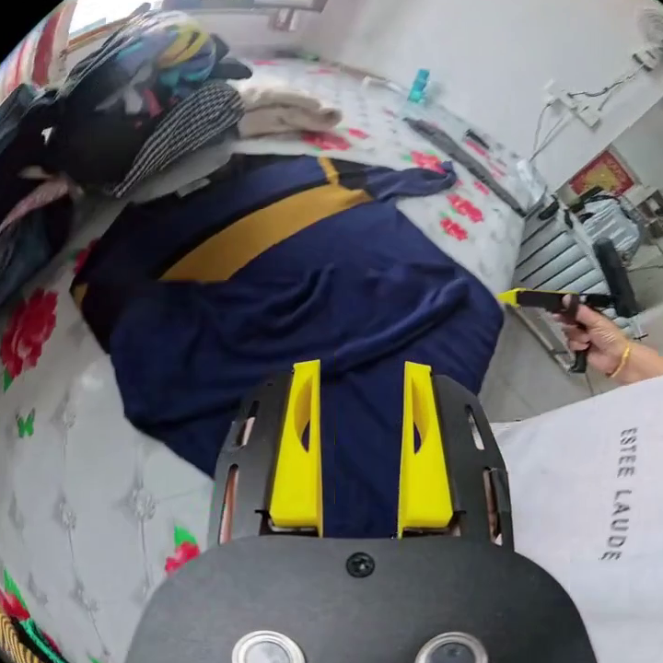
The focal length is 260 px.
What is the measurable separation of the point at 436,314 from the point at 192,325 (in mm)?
355

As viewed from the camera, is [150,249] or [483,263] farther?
[483,263]

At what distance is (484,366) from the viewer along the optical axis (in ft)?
1.332

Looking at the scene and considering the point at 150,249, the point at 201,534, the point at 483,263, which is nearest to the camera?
the point at 201,534

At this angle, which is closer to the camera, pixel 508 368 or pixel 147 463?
pixel 147 463

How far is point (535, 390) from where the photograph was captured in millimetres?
1581

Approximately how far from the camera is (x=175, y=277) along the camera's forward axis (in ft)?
1.086

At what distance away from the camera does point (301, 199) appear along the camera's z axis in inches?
18.12

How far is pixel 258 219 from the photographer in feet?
1.346

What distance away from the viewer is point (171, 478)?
22.8 centimetres

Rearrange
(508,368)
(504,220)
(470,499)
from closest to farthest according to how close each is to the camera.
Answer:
(470,499), (504,220), (508,368)

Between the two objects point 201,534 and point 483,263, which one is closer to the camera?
point 201,534

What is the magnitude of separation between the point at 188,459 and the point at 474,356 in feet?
1.444

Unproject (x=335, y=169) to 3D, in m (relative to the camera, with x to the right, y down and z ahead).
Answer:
(0.000, -0.374, 0.544)

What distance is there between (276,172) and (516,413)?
1900 mm

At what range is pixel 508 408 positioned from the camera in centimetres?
144.2

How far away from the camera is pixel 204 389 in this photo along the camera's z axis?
0.271 metres

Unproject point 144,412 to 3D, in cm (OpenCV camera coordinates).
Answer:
(-20.8, 8.0, 23.5)

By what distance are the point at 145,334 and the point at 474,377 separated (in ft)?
1.576

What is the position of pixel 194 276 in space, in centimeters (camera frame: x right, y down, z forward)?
(-19.2, -7.9, 33.8)

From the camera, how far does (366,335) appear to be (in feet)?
1.165

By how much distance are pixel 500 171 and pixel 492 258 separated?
98.6cm

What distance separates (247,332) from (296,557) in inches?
11.69
